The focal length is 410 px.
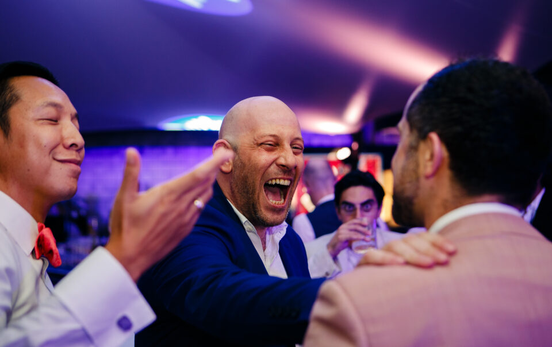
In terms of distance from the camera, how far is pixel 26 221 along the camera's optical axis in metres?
1.29

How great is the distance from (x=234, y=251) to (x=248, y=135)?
501mm

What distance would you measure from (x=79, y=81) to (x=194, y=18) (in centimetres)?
312

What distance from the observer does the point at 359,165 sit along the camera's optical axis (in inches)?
401

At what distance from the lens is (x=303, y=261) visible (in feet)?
6.34

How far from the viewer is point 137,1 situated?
4910 mm

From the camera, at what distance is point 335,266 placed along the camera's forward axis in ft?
8.67

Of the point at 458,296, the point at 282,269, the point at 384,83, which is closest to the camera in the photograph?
the point at 458,296

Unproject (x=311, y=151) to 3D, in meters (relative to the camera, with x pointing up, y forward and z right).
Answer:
(0.56, 10.34, 0.89)

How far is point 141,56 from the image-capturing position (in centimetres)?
639

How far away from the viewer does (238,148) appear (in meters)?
1.71

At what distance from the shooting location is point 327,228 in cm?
394

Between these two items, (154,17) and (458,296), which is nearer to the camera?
(458,296)

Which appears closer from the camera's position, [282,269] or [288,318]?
[288,318]

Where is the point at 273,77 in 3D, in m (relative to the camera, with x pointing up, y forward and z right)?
(1.70, 7.22, -0.04)

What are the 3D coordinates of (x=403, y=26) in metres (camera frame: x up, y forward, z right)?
(1.86, 5.18, 1.61)

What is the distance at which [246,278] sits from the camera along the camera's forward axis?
1103 mm

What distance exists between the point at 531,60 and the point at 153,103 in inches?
269

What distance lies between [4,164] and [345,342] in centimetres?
119

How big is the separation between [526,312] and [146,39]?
6008 mm

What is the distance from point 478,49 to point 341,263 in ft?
14.2

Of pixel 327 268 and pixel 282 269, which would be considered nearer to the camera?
pixel 282 269

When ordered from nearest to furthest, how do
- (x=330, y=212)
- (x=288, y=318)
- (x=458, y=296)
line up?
1. (x=458, y=296)
2. (x=288, y=318)
3. (x=330, y=212)
